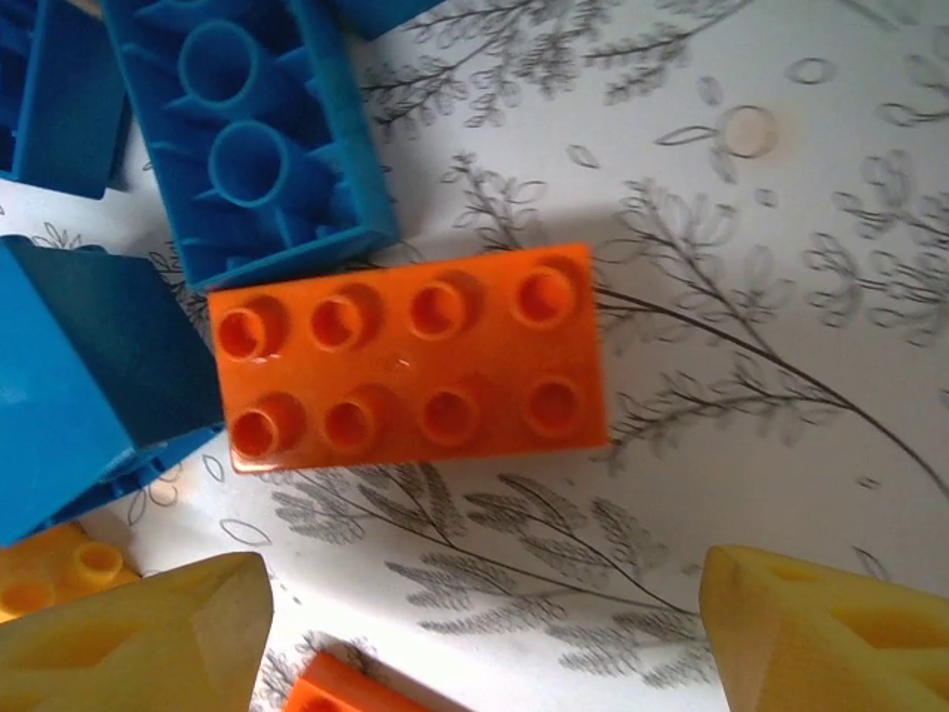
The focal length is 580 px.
<question>with the small blue brick near (x=64, y=117) as reference, is the red-orange lego near (x=460, y=356) up or down in the image
[a] up
[b] down</question>
<answer>b</answer>
<question>In the frame, are the jaws right or left of the smooth-sided blue brick near (x=110, y=396)?
[a] right
[b] left</question>
<answer>a</answer>
<question>Compared with the small blue brick near (x=64, y=117), is the red-orange lego near (x=460, y=356) further right or left in the photo?
[a] left
[b] right</question>
<answer>b</answer>
<question>Starting from the small blue brick near (x=64, y=117), which way in the image do you go to reach the smooth-sided blue brick near (x=110, y=396): up or down?
[a] up
[b] down</question>
<answer>b</answer>
